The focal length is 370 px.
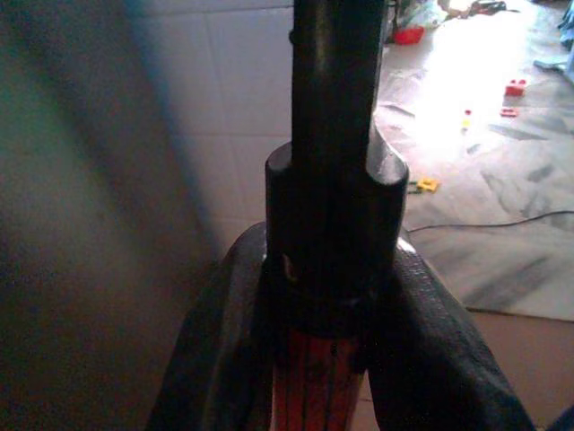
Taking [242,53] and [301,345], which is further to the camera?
[242,53]

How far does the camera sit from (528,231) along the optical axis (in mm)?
1142

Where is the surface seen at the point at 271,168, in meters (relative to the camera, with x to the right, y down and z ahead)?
(-0.003, -0.008, 0.062)

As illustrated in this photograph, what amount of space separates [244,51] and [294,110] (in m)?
0.653

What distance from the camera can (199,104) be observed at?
2.420 feet

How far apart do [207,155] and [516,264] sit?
90.6 cm

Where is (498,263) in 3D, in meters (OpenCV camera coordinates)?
(0.602, 0.143, 1.053)

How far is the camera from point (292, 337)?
0.228 ft

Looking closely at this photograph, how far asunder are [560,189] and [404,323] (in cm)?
153.6

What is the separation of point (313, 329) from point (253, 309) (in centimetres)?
1.2

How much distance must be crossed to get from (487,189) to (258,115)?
3.218 feet

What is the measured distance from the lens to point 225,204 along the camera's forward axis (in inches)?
35.16

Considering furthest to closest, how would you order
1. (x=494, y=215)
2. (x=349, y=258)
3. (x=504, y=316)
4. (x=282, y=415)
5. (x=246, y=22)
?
(x=494, y=215) → (x=504, y=316) → (x=246, y=22) → (x=282, y=415) → (x=349, y=258)

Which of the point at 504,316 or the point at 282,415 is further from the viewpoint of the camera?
the point at 504,316

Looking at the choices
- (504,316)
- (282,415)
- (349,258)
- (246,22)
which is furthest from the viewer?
(504,316)

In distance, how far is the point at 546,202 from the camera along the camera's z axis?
1.239 meters

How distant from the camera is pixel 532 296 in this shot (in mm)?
959

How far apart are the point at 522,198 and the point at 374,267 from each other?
1.438 meters

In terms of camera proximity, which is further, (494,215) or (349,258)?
(494,215)

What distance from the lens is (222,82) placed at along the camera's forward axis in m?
0.697

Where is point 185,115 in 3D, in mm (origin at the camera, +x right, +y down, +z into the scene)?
(-219, -205, 761)

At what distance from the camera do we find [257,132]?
74.8cm

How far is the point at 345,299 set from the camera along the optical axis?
62 millimetres
